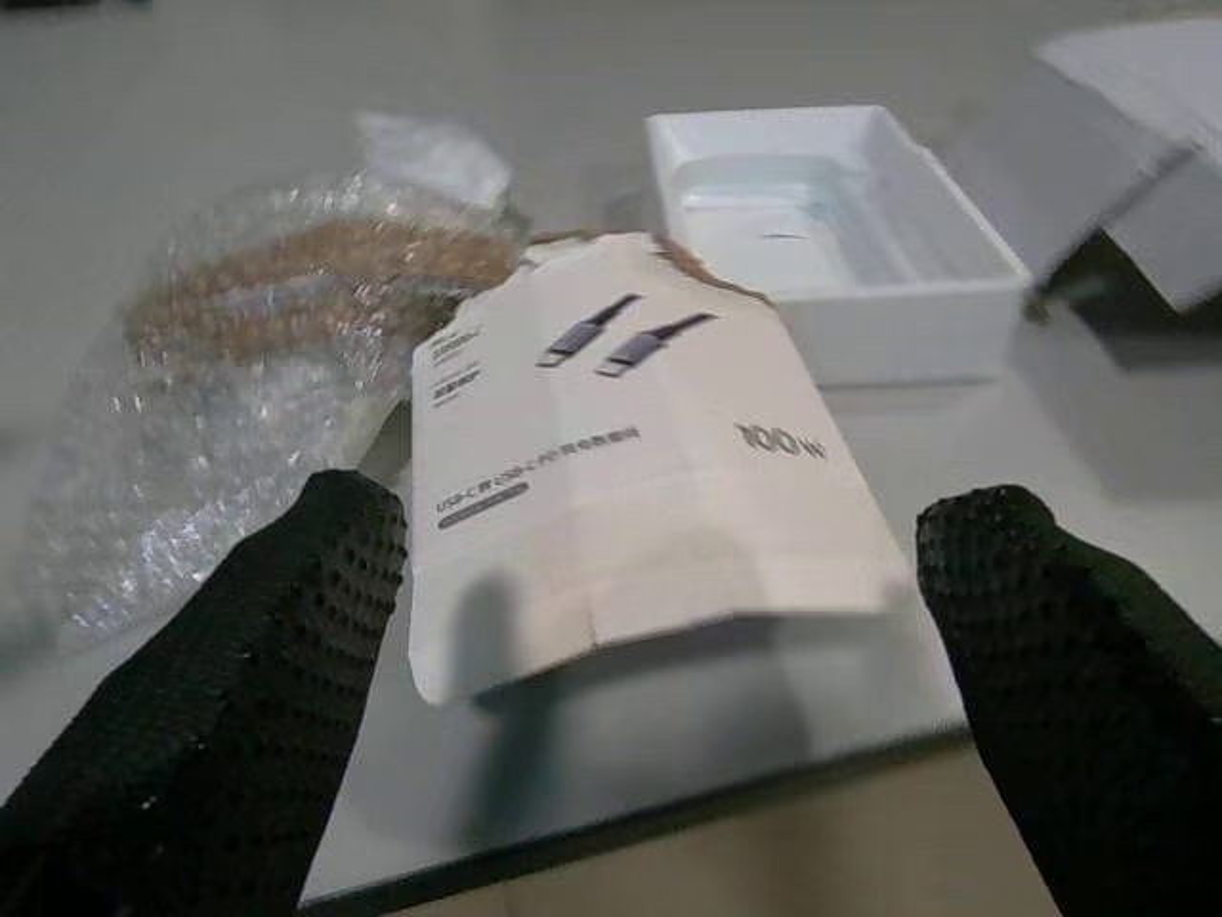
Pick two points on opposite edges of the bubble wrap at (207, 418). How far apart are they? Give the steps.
Physical size ~ 15.2 cm
Opposite edges: (42, 623), (399, 182)
Size in pixels = sqrt((399 - 42)**2 + (623 - 182)**2) = 567 px
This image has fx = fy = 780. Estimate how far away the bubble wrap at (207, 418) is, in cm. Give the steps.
Distance = focal length * physical size / size in pixels = 780 * 15.2 / 567 = 20.9 cm
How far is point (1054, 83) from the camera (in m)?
0.26
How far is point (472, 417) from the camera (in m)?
0.17
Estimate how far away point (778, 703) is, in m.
0.16
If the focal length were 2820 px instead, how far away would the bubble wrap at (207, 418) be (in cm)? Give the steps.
Distance = focal length * physical size / size in pixels = 2820 * 15.2 / 567 = 75.6 cm
